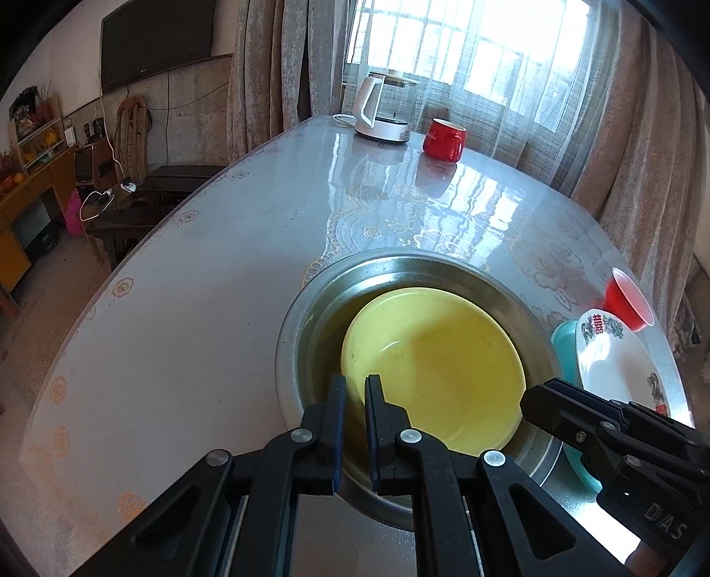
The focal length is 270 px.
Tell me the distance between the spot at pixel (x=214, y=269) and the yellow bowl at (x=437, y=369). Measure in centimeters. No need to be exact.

approx. 20 centimeters

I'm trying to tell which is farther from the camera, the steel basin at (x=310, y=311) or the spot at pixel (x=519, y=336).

the spot at pixel (x=519, y=336)

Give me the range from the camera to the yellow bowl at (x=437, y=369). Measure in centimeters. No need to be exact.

approx. 18 centimeters

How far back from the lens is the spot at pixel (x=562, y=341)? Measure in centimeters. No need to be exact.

approx. 21 centimeters

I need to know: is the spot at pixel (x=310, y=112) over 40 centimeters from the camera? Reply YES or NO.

YES

